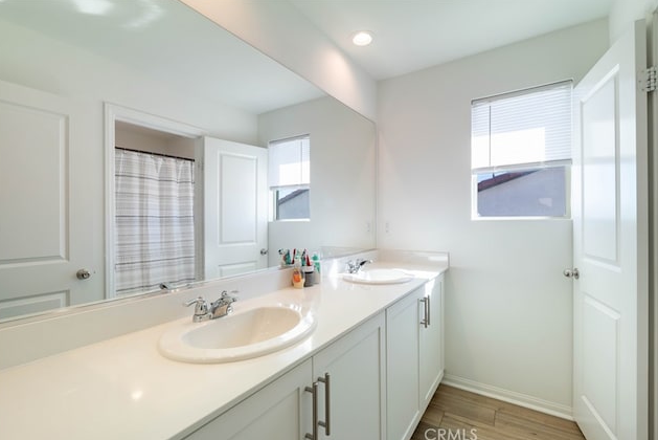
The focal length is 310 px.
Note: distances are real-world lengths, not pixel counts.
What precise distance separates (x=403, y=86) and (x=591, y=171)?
1.43 m

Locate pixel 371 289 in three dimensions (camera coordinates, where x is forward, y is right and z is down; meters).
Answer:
(1.65, 0.23, 0.37)

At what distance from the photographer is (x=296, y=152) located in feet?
6.24

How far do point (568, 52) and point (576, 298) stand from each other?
1.49 meters

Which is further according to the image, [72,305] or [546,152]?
[546,152]

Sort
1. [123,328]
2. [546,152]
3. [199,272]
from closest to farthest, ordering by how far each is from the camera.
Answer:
[123,328] < [199,272] < [546,152]

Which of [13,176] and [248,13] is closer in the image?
[13,176]

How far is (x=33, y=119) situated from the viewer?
0.86 meters

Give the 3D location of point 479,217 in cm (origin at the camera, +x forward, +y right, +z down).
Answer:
(223, 109, -2)

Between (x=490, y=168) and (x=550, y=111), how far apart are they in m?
0.48

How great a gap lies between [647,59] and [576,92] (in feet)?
1.71

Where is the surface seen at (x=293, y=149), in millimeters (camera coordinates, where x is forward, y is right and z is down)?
(1877, -219, -432)

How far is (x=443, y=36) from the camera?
78.0 inches

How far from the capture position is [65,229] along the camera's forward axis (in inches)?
36.7

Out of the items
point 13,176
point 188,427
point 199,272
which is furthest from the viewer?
point 199,272

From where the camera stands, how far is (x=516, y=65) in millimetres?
2058

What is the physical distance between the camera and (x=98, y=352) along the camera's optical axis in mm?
896

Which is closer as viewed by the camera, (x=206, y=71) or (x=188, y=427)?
(x=188, y=427)

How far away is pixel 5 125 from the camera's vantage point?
0.81m

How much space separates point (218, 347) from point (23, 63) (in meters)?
1.02

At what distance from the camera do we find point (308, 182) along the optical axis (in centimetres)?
199

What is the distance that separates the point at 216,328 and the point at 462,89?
87.8 inches

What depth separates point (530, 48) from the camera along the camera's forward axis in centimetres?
201
